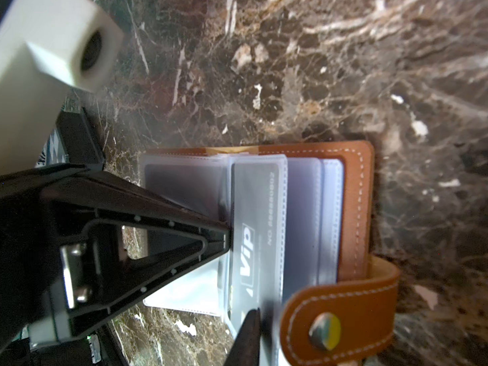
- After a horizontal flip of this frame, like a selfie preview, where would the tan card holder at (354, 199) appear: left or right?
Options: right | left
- left
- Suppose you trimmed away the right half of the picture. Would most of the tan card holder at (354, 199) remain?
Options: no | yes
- no
